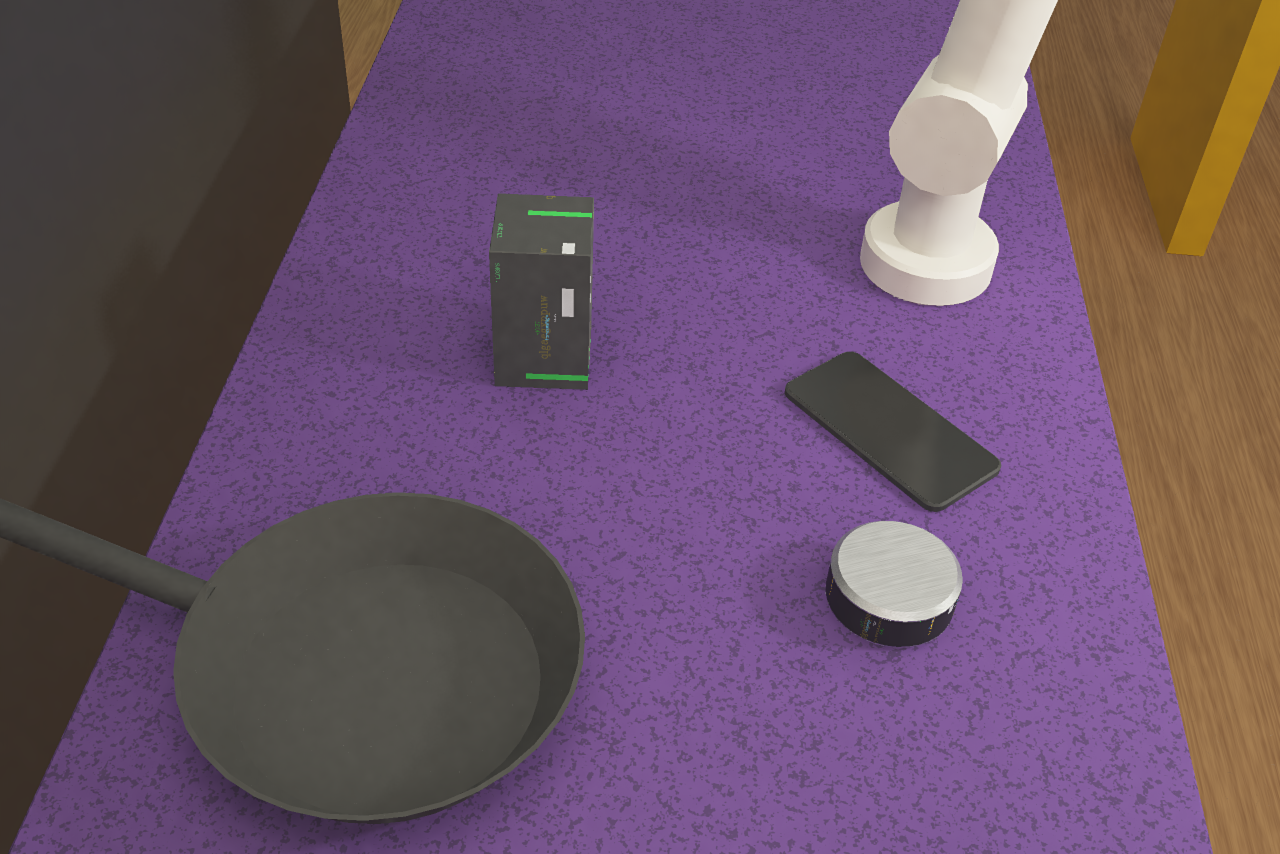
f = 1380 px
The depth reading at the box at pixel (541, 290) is thirty-nine inches.
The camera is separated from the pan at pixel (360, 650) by thirty-four inches.
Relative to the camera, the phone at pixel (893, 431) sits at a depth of forty inches.
